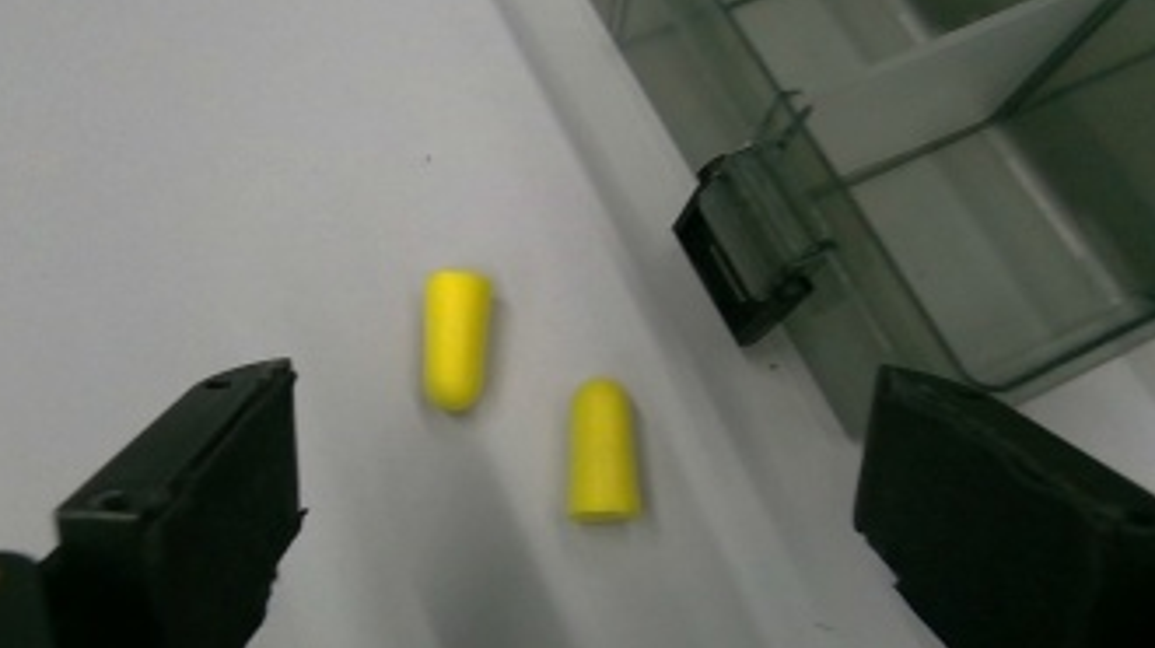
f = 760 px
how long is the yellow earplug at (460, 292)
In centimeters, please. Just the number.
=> 2.5
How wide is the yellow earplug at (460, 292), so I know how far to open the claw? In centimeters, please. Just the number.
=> 1.1
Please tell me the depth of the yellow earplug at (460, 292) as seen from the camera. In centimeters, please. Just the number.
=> 13.6
